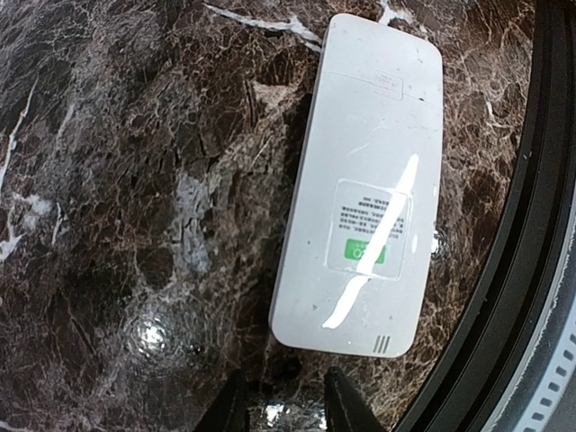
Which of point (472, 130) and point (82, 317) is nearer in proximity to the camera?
point (82, 317)

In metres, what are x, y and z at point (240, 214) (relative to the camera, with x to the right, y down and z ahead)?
(-0.015, -0.001, 0.118)

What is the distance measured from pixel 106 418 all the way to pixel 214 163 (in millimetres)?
126

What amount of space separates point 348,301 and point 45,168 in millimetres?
142

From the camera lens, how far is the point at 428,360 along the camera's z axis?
11.9 cm

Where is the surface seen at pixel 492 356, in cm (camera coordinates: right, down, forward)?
(10.9, 7.1, 12.1)

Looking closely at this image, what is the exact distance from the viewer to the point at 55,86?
116mm

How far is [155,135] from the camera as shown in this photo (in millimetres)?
118

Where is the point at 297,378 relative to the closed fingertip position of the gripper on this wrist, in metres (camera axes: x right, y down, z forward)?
(0.005, 0.012, 0.022)

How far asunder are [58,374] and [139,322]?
5.7 centimetres

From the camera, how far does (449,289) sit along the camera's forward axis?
0.122 metres

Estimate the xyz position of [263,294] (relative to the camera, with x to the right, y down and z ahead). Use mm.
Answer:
(-7, 30, 116)

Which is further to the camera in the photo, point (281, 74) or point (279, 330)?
point (281, 74)

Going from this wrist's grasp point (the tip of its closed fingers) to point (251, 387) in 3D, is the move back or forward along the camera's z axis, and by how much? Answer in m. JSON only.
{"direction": "forward", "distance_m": 0.020}

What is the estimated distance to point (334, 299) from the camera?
100mm

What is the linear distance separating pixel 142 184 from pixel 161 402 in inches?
3.64

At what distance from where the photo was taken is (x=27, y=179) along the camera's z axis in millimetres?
112

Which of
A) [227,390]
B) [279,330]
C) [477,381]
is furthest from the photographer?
[477,381]

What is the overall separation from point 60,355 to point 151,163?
98mm

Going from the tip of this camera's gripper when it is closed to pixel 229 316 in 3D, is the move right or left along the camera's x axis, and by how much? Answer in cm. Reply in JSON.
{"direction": "left", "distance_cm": 2.2}

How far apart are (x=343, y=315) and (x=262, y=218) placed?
47mm

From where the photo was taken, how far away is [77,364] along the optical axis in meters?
0.107

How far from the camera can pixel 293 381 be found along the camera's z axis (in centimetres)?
11.4

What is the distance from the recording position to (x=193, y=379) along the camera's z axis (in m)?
0.111

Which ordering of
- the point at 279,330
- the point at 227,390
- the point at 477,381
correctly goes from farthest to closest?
the point at 477,381 > the point at 279,330 > the point at 227,390

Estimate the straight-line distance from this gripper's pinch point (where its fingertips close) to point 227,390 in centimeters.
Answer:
2.4

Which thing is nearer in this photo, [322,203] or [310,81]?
[322,203]
